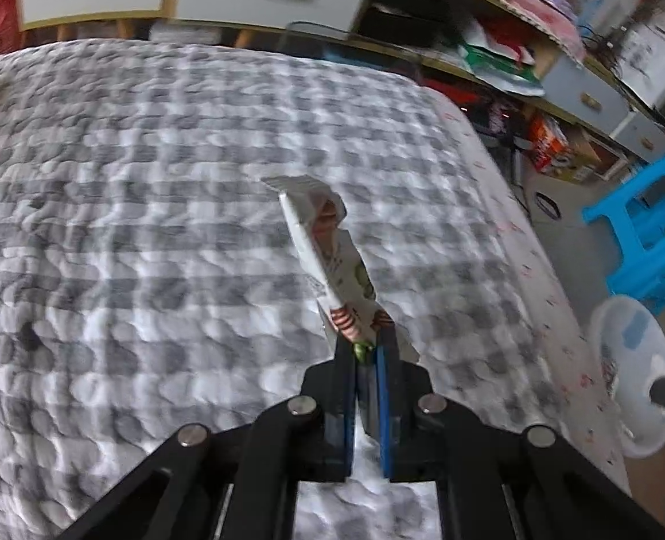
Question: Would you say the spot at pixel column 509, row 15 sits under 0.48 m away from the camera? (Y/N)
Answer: N

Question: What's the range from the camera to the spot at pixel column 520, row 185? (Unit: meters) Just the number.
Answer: 0.878

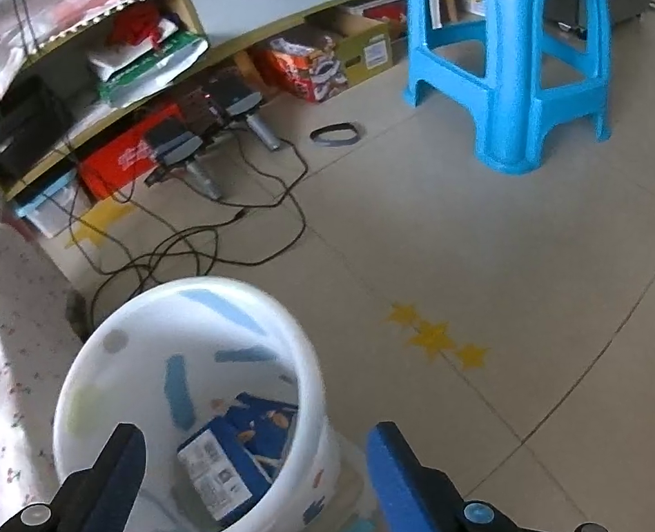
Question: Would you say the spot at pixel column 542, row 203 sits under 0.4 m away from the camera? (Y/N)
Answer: N

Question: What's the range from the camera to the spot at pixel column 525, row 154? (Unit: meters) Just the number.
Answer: 0.740

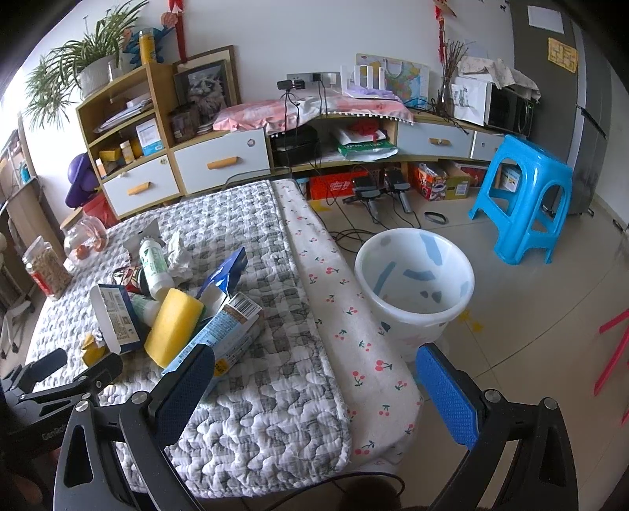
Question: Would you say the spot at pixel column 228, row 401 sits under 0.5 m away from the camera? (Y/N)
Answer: Y

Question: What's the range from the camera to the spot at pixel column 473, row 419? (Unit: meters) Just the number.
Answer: 0.055

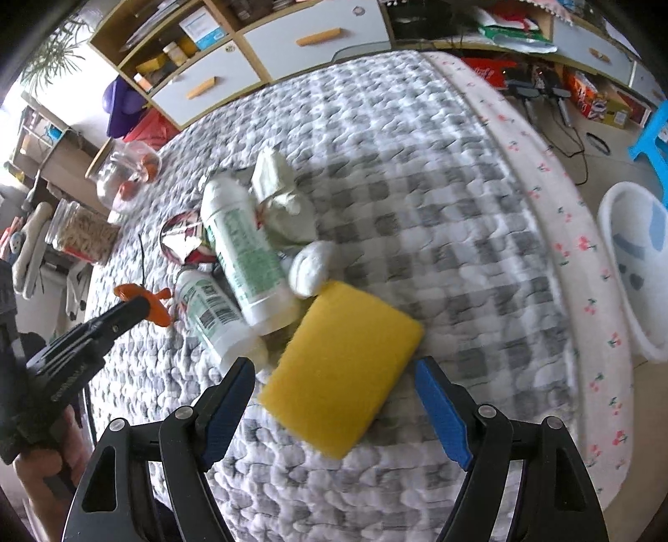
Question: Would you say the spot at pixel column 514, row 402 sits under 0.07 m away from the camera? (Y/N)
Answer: N

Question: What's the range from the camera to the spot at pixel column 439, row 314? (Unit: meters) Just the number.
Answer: 0.146

